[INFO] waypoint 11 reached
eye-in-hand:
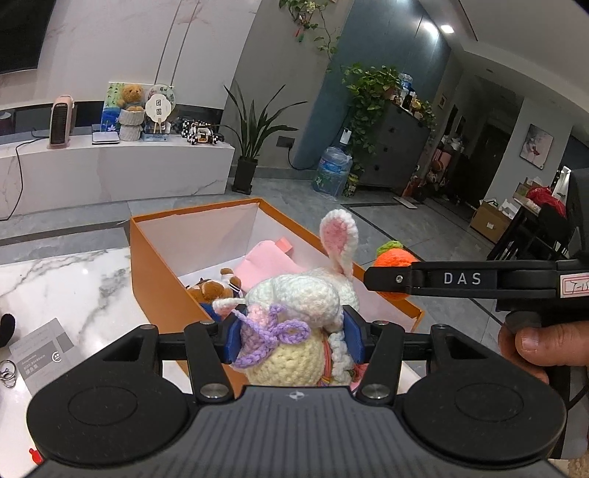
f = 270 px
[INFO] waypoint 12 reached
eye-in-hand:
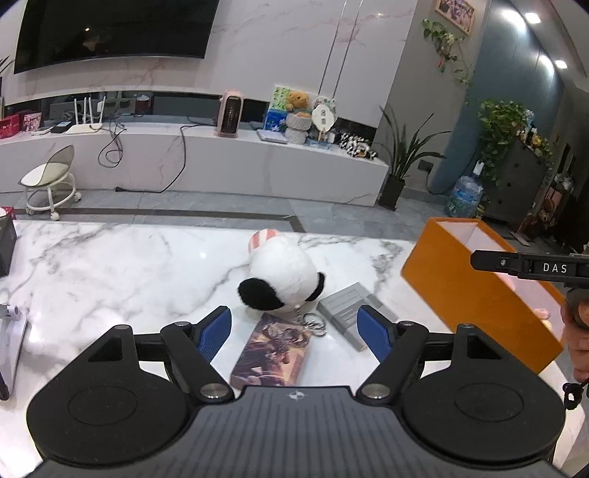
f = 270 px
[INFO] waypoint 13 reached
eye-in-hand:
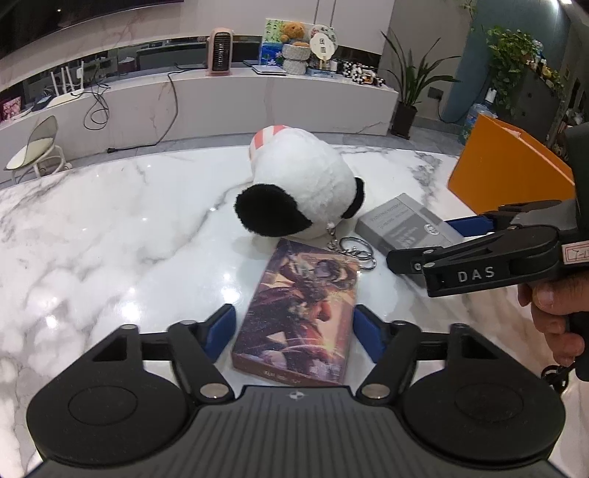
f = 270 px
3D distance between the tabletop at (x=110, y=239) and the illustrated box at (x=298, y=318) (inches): 6.6
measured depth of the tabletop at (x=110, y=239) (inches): 7.5
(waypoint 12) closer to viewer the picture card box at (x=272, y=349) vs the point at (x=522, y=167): picture card box at (x=272, y=349)
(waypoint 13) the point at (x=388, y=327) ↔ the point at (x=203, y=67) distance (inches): 60.3
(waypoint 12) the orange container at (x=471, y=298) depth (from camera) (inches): 13.1
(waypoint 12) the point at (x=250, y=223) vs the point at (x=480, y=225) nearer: point at (x=480, y=225)
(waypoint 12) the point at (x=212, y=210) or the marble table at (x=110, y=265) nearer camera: marble table at (x=110, y=265)
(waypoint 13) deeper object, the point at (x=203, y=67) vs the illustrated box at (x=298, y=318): point at (x=203, y=67)
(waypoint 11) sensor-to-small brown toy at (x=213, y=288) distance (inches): 11.0
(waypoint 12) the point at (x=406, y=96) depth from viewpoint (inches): 63.7
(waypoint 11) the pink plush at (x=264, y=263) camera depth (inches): 15.0
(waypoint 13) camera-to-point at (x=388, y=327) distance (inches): 4.2
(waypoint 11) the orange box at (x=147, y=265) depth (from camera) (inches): 10.0
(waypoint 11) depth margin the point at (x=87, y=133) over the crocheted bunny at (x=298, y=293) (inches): 38.2
